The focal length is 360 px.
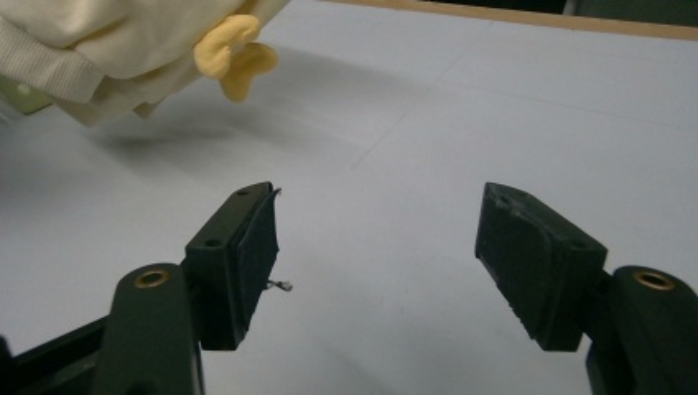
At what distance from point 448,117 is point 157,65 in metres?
0.201

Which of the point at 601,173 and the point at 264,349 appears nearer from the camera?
the point at 264,349

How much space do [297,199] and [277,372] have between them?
101 mm

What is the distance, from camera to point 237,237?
0.076 meters

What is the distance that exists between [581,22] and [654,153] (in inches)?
10.19

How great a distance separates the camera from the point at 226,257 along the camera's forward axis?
0.070 meters

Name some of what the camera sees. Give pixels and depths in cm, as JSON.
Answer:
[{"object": "cloth", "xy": [106, 41], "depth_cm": 20.1}]

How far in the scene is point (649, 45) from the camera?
1.035 feet

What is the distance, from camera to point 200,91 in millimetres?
337

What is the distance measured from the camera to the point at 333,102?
299mm

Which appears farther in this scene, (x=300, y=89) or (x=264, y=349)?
(x=300, y=89)

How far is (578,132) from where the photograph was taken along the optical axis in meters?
0.237

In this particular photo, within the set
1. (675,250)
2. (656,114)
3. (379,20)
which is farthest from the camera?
(379,20)

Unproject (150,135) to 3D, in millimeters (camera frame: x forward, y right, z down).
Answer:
(290, -161, -50)

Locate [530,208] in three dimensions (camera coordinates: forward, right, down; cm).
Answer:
(8.4, 4.3, 0.3)

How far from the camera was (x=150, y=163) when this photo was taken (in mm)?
262

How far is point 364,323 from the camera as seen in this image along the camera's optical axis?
15.8 cm

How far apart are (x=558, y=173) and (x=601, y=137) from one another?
5.2cm
